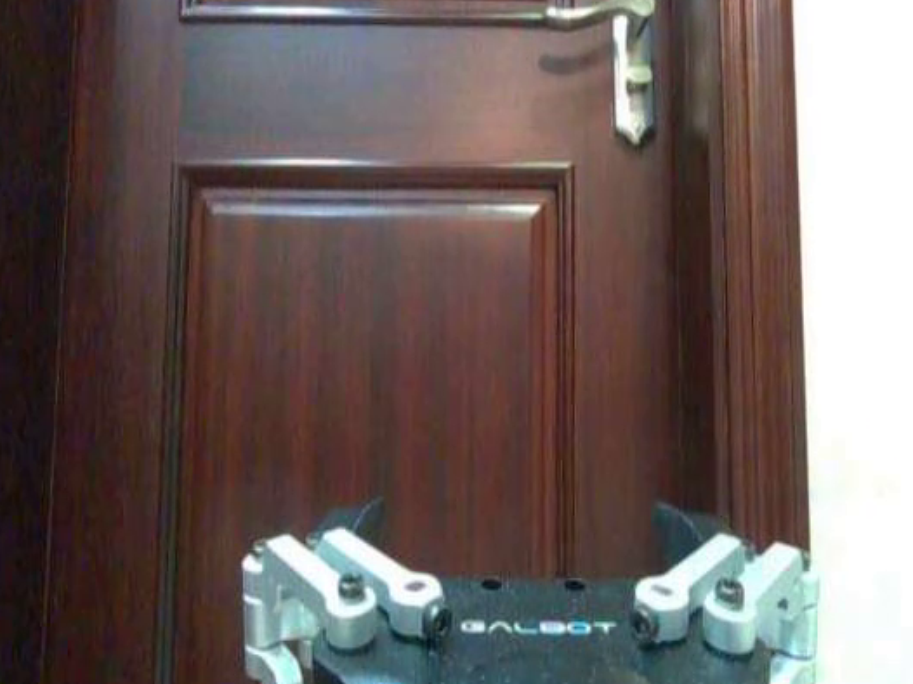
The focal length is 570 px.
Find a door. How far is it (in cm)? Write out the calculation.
Pixel: (363, 337)
Edge pixels: (63, 320), (676, 320)
Size in pixels = 676 - 63 = 613 px
Actual size ~ 67.3 cm
Distance = focal length * actual size / size in pixels = 570 * 67.3 / 613 = 62.6 cm
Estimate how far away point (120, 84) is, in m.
0.637
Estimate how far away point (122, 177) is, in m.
0.629
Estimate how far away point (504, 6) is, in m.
0.654
